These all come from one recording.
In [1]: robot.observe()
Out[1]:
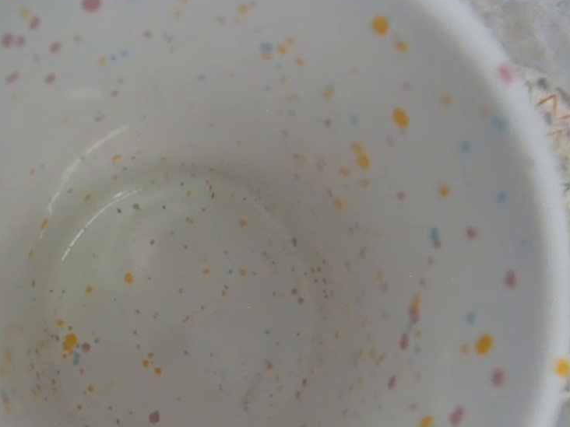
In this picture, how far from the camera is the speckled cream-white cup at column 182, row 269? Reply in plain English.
Relative to the camera, the speckled cream-white cup at column 182, row 269 sits at a depth of 0.148 metres.

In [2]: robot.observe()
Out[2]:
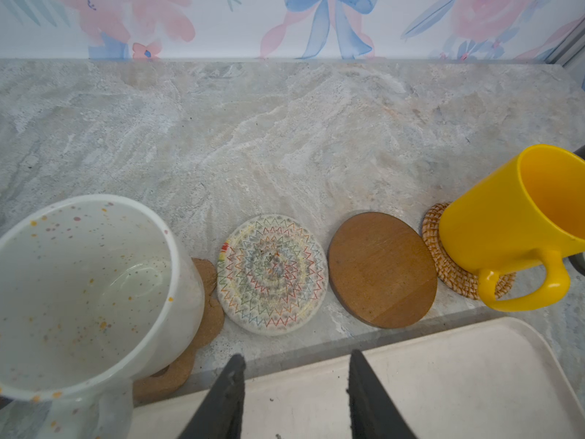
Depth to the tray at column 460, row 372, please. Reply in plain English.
The distance between the lens and the tray at column 460, row 372 is 0.214 metres.

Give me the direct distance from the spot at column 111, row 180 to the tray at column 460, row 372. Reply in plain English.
A string stretched from the spot at column 111, row 180 to the tray at column 460, row 372 would measure 0.373 metres.

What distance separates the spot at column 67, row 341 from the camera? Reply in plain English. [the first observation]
Along the camera's viewing axis, the spot at column 67, row 341 is 0.135 metres out.

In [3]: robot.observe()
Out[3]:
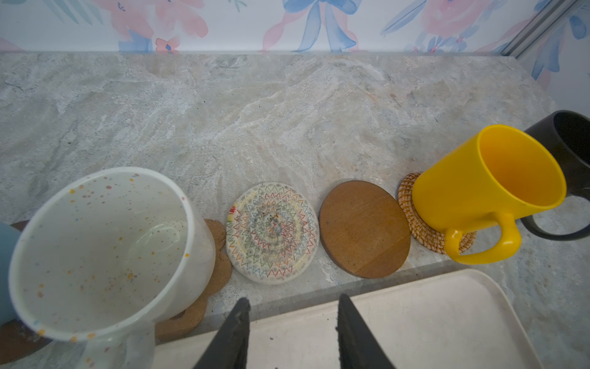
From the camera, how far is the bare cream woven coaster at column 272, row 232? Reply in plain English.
Measured from the camera, the bare cream woven coaster at column 272, row 232 is 0.228 metres away.

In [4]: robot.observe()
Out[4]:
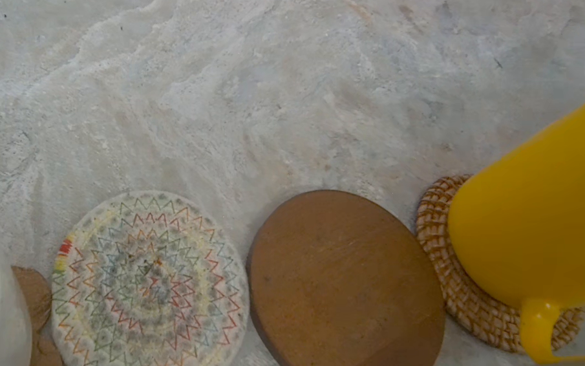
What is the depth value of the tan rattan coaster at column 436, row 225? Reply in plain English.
The distance between the lens and the tan rattan coaster at column 436, row 225 is 0.302 metres.

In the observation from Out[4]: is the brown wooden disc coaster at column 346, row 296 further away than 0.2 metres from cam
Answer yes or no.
Yes

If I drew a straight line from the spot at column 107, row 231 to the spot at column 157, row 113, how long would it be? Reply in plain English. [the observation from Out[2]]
The 3D distance between the spot at column 107, row 231 and the spot at column 157, row 113 comes to 0.191 metres.

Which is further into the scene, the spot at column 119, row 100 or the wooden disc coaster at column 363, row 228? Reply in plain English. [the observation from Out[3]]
Of the spot at column 119, row 100 and the wooden disc coaster at column 363, row 228, the one with the larger depth is the spot at column 119, row 100.

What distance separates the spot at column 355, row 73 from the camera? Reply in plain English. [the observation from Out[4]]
The depth of the spot at column 355, row 73 is 0.350 metres.

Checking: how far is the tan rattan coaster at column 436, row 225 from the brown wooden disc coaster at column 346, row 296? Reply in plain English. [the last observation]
In the real scene, the tan rattan coaster at column 436, row 225 and the brown wooden disc coaster at column 346, row 296 are separated by 0.083 metres, point to point.

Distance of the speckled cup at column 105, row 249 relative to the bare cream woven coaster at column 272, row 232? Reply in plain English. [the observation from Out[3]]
The direct distance between the bare cream woven coaster at column 272, row 232 and the speckled cup at column 105, row 249 works out to 0.144 metres.

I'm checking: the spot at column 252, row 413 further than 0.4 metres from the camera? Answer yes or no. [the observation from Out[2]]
No

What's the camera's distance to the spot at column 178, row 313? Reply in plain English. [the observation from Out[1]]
The camera is separated from the spot at column 178, row 313 by 0.145 metres.

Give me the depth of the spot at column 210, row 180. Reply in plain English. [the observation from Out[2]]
The spot at column 210, row 180 is at a depth of 0.268 metres.

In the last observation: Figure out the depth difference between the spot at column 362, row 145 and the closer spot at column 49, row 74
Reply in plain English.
The spot at column 362, row 145 is farther from the camera than the spot at column 49, row 74 by 0.069 metres.

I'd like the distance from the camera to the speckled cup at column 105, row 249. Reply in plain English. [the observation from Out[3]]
Relative to the camera, the speckled cup at column 105, row 249 sits at a depth of 0.170 metres.

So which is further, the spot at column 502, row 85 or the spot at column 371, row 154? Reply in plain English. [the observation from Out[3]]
Of the spot at column 502, row 85 and the spot at column 371, row 154, the camera is farther from the spot at column 502, row 85.

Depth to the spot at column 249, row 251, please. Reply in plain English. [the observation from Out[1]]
From the lens, the spot at column 249, row 251 is about 0.153 metres away.

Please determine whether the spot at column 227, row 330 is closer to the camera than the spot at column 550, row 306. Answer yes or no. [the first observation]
No

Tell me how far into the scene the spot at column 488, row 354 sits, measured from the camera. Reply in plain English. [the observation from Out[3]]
The spot at column 488, row 354 is at a depth of 0.209 metres.

